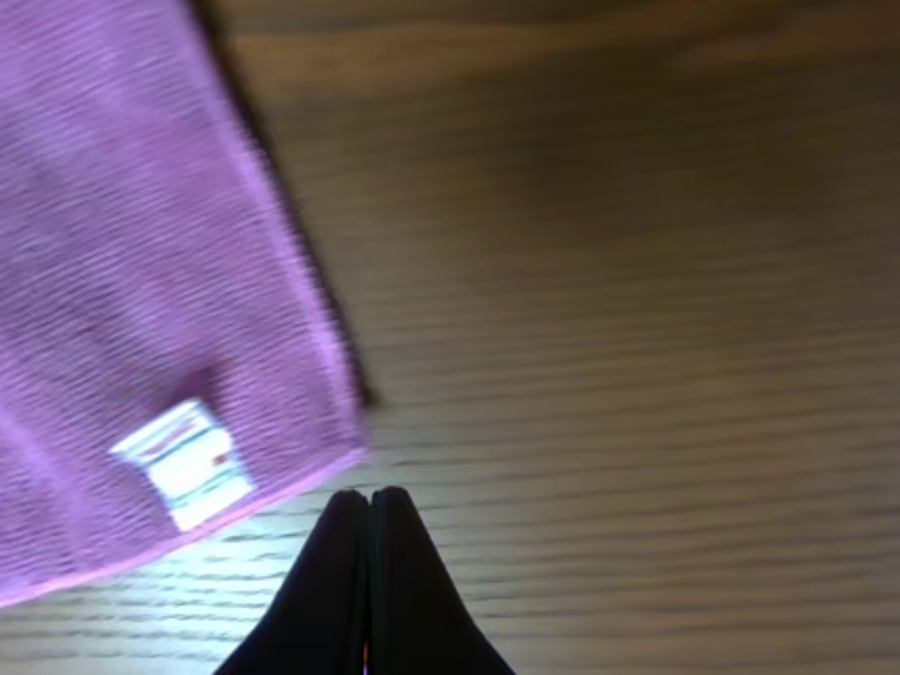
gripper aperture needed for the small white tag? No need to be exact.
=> 1 in
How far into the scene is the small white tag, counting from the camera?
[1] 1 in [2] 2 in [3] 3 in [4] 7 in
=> [4] 7 in
